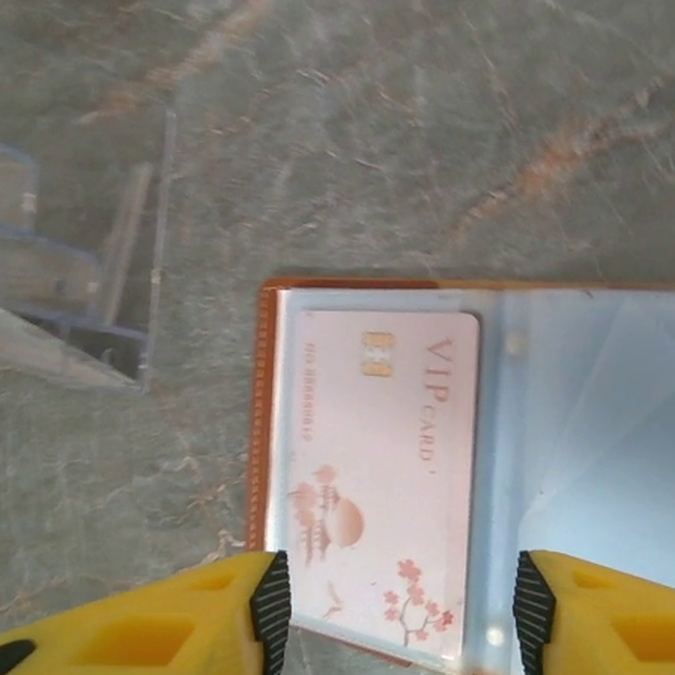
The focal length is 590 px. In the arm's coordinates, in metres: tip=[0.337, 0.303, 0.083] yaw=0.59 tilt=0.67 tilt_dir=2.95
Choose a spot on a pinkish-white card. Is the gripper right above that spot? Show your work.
Pinkish-white card: pixel (379, 468)
Going straight down, the gripper lands at: (509, 506)
Offset right in the picture ≈ -0.034 m
Offset up in the picture ≈ 0.006 m
Picture right, in the arm's axes = (cos(yaw), sin(yaw)) = (cos(0.59), sin(0.59)) = (0.831, 0.556)
Picture up, in the arm's axes = (-sin(yaw), cos(yaw)) = (-0.556, 0.831)
Move = offset right × picture right + offset up × picture up = -0.034 × (0.831, 0.556) + 0.006 × (-0.556, 0.831) = (-0.032, -0.014) m
New position = tip + move = (0.337, 0.303) + (-0.032, -0.014) = (0.305, 0.289) m
Distance to move = √((-0.032)² + (-0.014)²) = 0.035 m
Lined up (within 0.02 m)? 0.035 ≥ 0.02, so no
